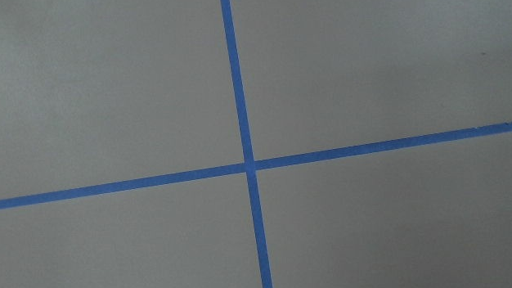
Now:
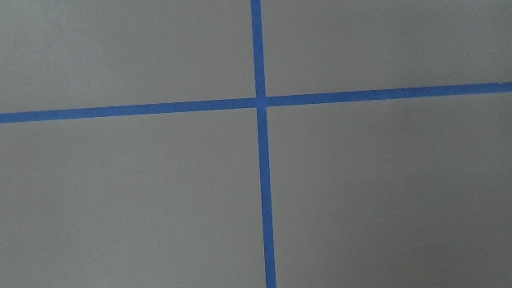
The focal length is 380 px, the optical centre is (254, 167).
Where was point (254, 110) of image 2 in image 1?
[244, 174]
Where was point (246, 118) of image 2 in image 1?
[237, 183]
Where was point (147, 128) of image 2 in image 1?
[143, 201]
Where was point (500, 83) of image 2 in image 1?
[476, 128]
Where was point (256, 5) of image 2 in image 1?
[237, 77]
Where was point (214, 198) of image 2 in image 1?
[213, 264]
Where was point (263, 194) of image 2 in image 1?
[260, 255]
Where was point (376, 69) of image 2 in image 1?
[356, 126]
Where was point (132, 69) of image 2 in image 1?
[125, 146]
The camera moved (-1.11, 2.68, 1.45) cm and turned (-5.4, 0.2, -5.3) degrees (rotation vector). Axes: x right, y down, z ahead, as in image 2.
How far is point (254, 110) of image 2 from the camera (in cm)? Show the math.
In image 1: (244, 174)
Lens distortion: small
Corrected for the turn = (244, 174) rotated by (5.4, -0.2, 5.3) degrees = (244, 137)
Disparity in y = 137 − 110 = 27 px
Pixels from centre = 137 − 167 = -30 px
Depth = (focal length × move down − pixels from centre × move ahead) / disparity = (380 × 2.68 − (-30) × 1.45) / 27 = (1018.4 − (-43.5)) / 27 = 1061.9 / 27 = 39.3 cm
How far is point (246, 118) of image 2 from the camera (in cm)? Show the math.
In image 1: (237, 183)
Lens distortion: small
Corrected for the turn = (237, 183) rotated by (5.4, -0.2, 5.3) degrees = (236, 146)
Disparity in y = 146 − 118 = 28 px
Pixels from centre = 146 − 167 = -21 px
Depth = (focal length × move down − pixels from centre × move ahead) / disparity = (380 × 2.68 − (-21) × 1.45) / 28 = (1018.4 − (-30.45)) / 28 = 1048.85 / 28 = 37.5 cm
